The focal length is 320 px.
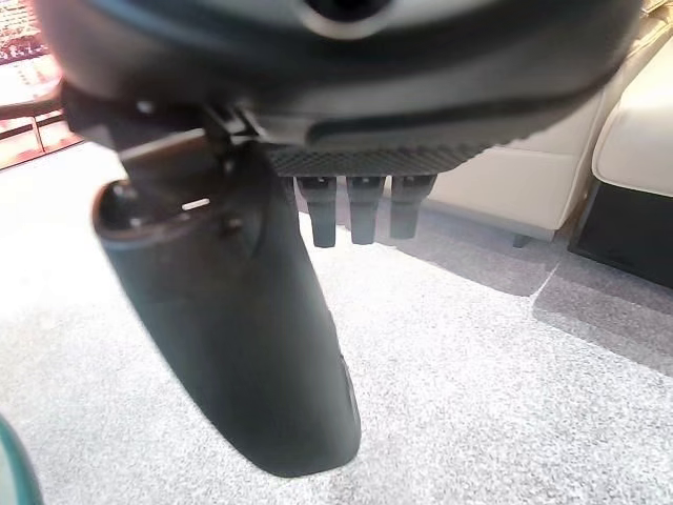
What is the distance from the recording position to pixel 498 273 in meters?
0.662

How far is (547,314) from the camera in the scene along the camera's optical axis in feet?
1.832

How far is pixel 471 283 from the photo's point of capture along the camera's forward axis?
64.9 cm

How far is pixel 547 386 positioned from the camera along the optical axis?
1.500 feet

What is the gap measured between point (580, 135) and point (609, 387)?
0.368 meters

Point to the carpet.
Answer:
(504,421)

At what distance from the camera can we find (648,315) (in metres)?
0.518

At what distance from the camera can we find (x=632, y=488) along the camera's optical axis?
343 mm

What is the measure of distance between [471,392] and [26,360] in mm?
893

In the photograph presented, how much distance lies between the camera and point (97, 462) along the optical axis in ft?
1.579

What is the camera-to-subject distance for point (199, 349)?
6.5 centimetres

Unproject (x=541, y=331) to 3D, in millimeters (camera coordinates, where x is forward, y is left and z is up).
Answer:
(531, -344, -114)

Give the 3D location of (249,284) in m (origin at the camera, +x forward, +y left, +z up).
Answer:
(0.062, 0.017, -0.004)

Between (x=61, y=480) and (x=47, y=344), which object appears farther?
(x=47, y=344)

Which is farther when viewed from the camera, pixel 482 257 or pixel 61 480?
pixel 482 257

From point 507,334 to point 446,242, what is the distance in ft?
0.960

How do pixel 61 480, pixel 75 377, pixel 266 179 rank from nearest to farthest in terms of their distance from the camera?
pixel 266 179 < pixel 61 480 < pixel 75 377
